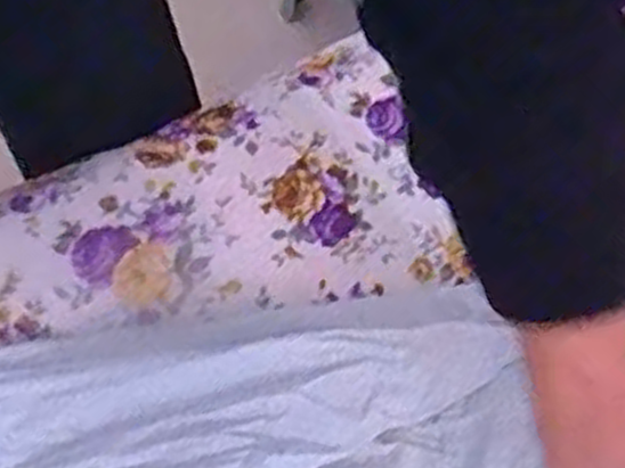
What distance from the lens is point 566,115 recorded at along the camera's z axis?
0.33 m

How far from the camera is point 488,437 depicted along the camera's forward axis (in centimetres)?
45.7

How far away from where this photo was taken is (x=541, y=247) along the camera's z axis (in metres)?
0.33

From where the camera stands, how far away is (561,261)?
1.072ft

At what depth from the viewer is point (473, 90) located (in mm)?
339

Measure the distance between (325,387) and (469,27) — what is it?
214mm

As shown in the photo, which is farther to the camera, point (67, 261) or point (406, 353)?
point (67, 261)

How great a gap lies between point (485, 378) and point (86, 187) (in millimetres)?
270

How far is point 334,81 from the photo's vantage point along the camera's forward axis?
0.63 m

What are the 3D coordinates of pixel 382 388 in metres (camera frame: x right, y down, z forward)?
(0.038, 0.081, 0.471)

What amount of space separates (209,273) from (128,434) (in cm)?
11.1

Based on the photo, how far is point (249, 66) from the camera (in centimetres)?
141.1

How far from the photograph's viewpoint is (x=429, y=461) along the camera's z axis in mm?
460

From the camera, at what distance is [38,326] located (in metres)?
0.53

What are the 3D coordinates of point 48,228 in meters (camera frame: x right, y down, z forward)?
(-0.151, -0.002, 0.565)

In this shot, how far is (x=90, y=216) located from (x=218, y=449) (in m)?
0.18

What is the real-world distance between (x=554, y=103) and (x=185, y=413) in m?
0.25

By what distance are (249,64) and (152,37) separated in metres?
0.77

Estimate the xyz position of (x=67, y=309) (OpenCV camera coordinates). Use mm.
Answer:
(-133, 43, 532)
